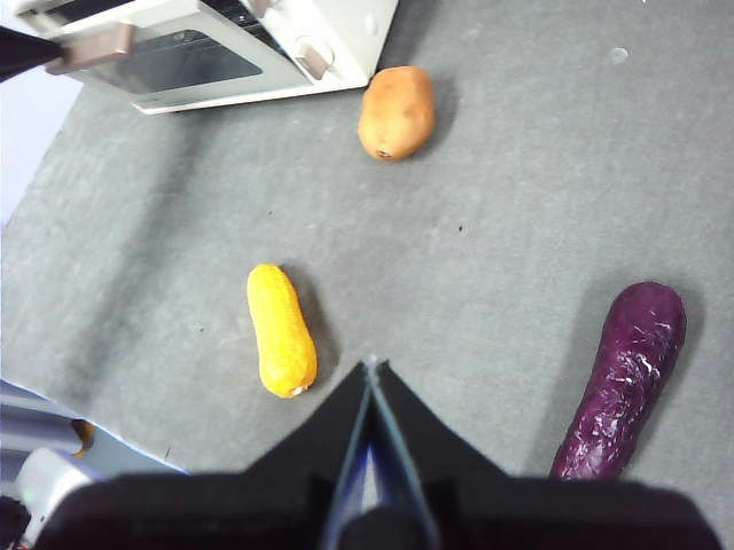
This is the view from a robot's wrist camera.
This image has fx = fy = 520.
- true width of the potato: 64mm
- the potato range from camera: 430mm
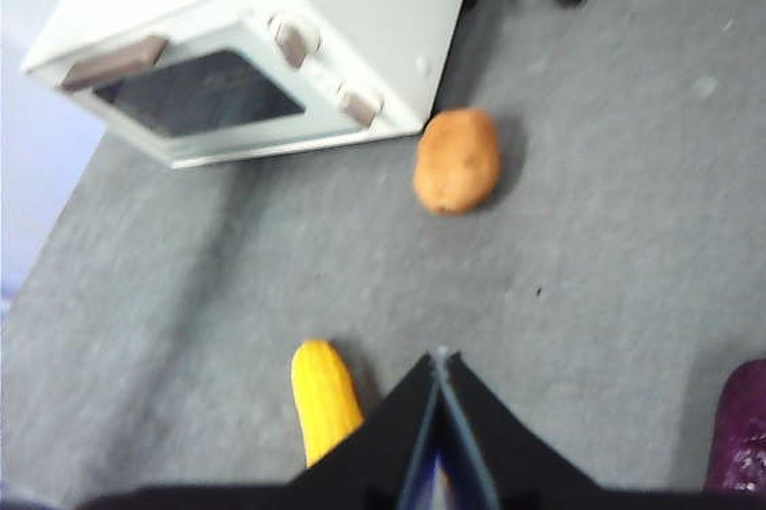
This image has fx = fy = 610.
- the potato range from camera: 441mm
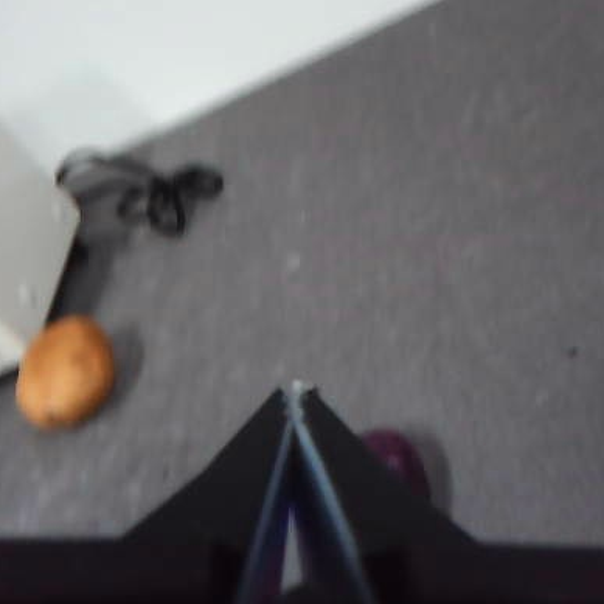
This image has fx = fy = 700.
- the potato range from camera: 471mm
